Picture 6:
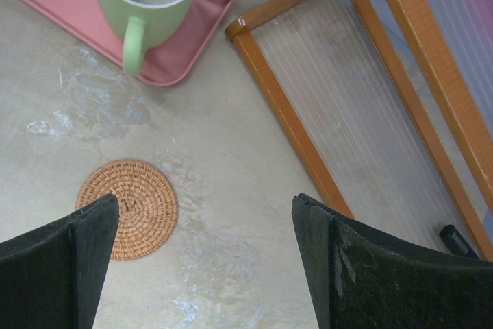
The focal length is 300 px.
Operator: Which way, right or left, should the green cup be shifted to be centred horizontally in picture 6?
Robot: right
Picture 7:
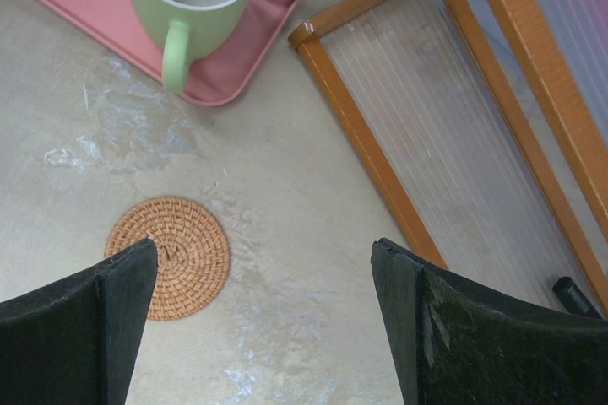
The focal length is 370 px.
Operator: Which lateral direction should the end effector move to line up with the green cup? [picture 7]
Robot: left
